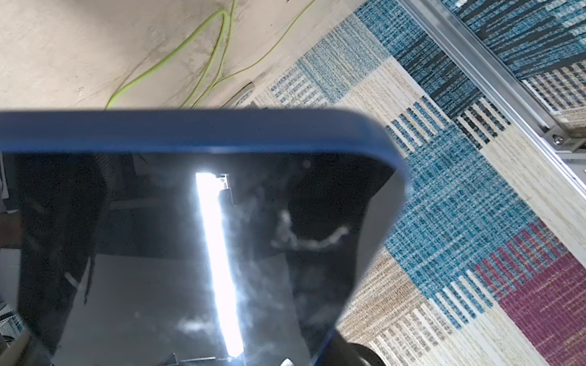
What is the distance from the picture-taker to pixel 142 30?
0.155 metres

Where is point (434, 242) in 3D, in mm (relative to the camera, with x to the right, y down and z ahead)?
(223, 88, 695)

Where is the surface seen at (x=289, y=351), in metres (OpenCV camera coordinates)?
(-0.002, 0.038, 0.095)

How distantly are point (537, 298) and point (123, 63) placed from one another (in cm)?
74.2

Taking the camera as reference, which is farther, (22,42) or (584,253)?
(584,253)

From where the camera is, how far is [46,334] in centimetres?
7.3

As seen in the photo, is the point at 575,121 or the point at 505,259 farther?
the point at 505,259

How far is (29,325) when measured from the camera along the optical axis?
0.230 feet

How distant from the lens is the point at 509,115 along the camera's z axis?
679mm

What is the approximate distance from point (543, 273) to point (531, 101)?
0.840 feet

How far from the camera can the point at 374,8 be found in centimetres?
65.3

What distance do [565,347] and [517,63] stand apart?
0.422 metres

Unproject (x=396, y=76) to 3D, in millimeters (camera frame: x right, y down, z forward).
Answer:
(170, -176, 667)

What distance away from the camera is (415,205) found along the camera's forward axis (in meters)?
0.689

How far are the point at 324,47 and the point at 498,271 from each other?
17.61 inches

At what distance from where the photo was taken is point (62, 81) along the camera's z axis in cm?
13.7

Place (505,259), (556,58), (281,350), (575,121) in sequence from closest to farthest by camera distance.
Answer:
1. (281,350)
2. (556,58)
3. (575,121)
4. (505,259)

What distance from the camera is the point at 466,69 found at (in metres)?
0.666

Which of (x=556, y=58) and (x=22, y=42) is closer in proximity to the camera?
(x=22, y=42)

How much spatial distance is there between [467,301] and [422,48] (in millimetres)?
401

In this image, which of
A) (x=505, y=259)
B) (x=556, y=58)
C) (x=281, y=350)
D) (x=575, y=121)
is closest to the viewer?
(x=281, y=350)

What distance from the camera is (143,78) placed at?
0.201m

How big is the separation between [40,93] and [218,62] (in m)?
0.177
